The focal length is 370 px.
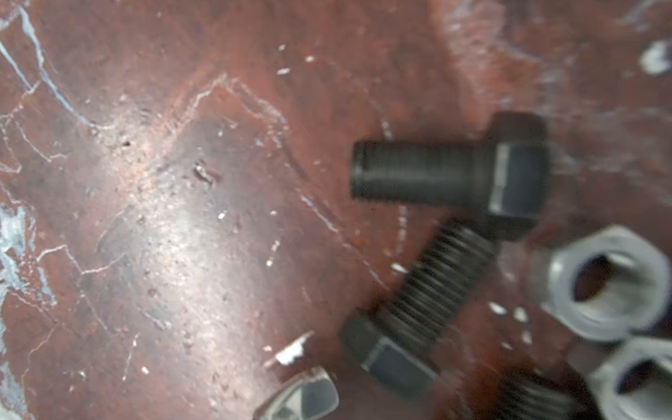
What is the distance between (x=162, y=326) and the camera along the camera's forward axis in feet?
0.368

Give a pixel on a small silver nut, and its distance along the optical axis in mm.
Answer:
[304, 397], 105 mm

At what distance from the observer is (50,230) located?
0.355ft

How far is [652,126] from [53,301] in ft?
0.582

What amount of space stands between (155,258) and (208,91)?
0.165 feet

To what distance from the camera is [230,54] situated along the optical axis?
105mm

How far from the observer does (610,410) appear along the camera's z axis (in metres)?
0.104

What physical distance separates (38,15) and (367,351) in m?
0.131

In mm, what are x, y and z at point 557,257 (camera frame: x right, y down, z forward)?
(52, 11, 101)

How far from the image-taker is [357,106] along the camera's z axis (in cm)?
10.7

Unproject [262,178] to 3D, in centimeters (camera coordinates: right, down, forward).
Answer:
(-2.2, -0.8, 10.8)

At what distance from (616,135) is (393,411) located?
0.091 m

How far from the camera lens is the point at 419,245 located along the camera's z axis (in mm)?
110

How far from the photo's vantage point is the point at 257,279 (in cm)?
11.1

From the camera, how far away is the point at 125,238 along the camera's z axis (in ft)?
0.357
